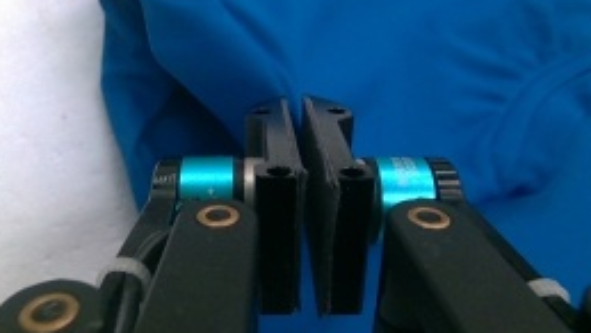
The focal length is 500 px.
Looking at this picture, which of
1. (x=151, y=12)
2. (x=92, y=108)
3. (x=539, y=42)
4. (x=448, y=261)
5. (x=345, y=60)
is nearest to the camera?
(x=448, y=261)

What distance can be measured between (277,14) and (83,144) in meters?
0.066

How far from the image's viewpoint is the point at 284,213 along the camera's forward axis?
0.274 ft

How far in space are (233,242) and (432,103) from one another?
0.118 metres

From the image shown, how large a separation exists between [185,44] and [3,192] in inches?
2.27

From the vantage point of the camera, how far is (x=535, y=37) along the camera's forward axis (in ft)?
0.639

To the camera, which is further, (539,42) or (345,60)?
(539,42)

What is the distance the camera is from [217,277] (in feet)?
0.202

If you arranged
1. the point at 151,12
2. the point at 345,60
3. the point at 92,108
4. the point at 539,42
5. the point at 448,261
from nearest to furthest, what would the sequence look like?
the point at 448,261 → the point at 151,12 → the point at 92,108 → the point at 345,60 → the point at 539,42

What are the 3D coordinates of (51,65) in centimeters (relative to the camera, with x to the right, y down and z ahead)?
(-7.0, -2.9, 13.4)

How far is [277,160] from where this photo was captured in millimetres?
87

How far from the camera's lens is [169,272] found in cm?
6.1

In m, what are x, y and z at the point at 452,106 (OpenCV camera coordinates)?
(0.052, -0.021, 0.171)

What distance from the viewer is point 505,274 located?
6.5cm

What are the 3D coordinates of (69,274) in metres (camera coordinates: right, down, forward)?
(-0.053, 0.025, 0.113)

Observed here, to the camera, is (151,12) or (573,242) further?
(573,242)

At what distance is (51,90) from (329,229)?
9.1cm

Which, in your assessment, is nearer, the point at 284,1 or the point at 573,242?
the point at 284,1

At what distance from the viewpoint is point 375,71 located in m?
0.164

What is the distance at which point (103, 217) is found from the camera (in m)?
0.121

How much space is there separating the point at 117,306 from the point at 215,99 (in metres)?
0.062

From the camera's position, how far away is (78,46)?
0.456 feet
